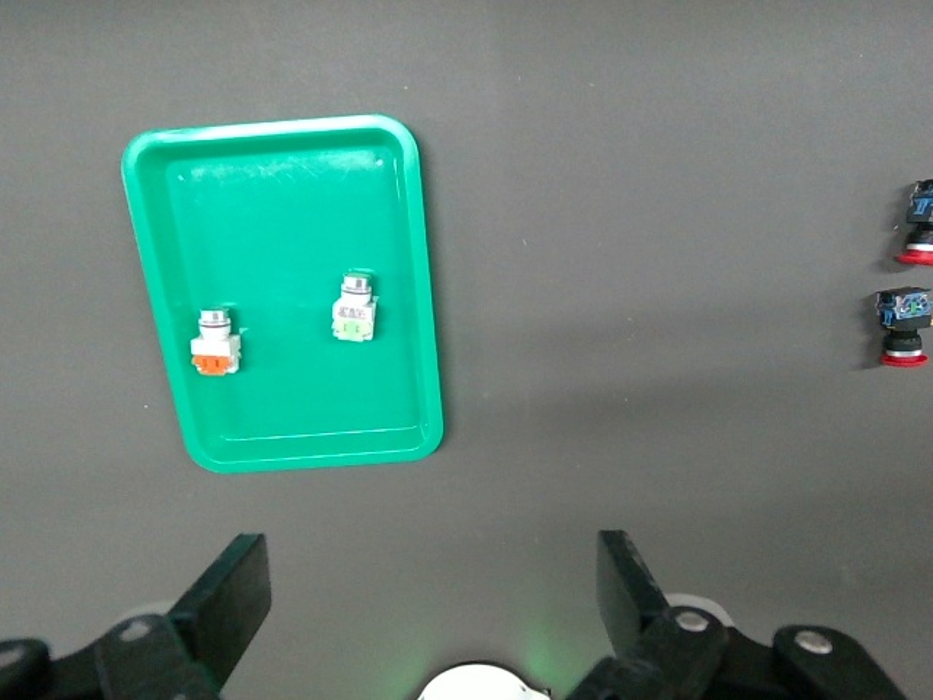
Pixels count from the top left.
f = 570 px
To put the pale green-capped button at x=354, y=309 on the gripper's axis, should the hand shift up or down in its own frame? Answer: up
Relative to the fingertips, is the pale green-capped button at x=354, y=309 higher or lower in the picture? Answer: higher
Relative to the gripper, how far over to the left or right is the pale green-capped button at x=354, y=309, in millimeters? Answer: 100 millimeters to the left
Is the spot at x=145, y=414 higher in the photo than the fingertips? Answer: yes
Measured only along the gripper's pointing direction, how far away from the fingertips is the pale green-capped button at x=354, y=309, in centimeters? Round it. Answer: 38 centimeters
